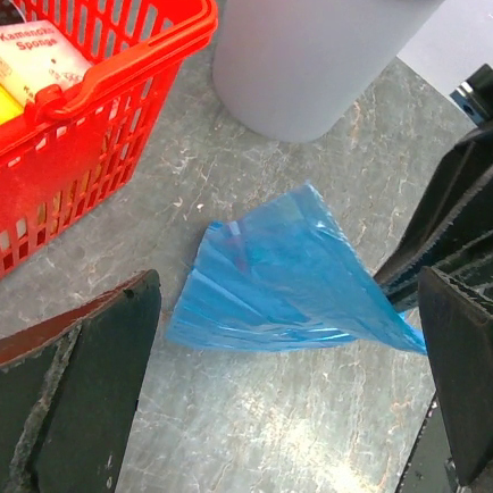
Operator: The trash bin located at [320, 18]: nearer than 0.5 metres to the end effector's fingertips?
[A] No
[B] Yes
Robot: B
Operator: How far does the blue trash bag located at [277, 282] sit from the gripper fingertips? (Unit: m)
Robot: 0.010 metres
Operator: Side of the basket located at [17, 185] with respect to the end effector: left or right?
[A] right
[B] left
Robot: B
Operator: What distance along the pointing axis separates the jaws from the basket?
[A] 0.121 metres
[B] 0.189 metres
Robot: A
